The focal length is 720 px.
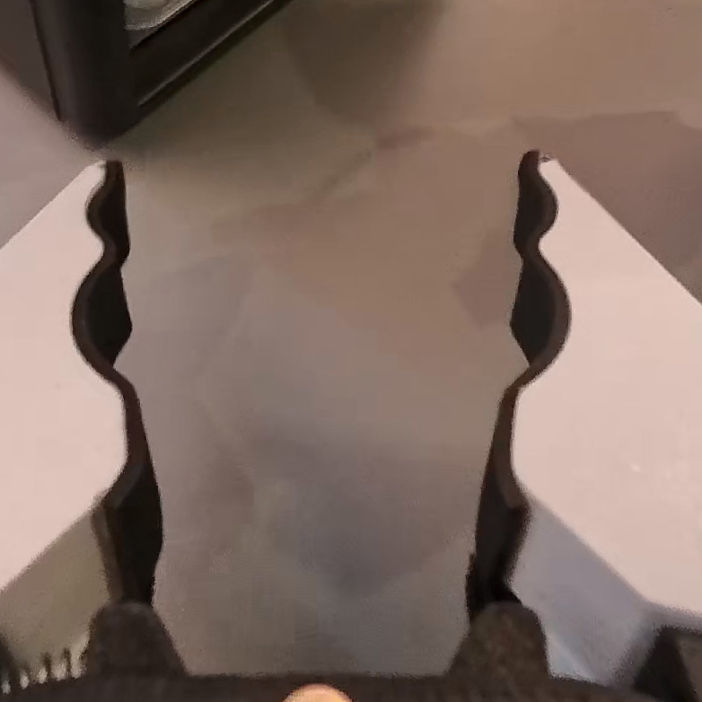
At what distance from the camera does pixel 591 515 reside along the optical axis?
0.072m

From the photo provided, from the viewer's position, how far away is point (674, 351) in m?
0.089

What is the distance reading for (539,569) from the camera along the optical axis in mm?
74

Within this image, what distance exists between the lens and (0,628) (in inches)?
2.55

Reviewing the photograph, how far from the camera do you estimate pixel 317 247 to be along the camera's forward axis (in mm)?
219

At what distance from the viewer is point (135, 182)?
211 mm
